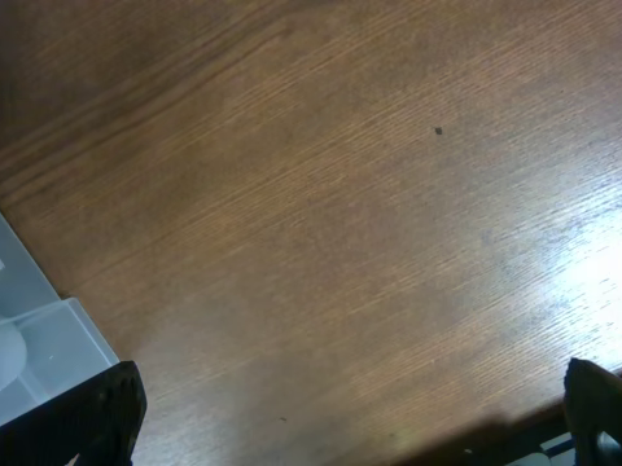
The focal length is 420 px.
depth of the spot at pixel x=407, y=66 258 mm
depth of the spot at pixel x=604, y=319 273 mm
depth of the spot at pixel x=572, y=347 280 mm
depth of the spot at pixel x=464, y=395 296 mm
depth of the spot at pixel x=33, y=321 320 mm
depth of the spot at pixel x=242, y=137 279 mm
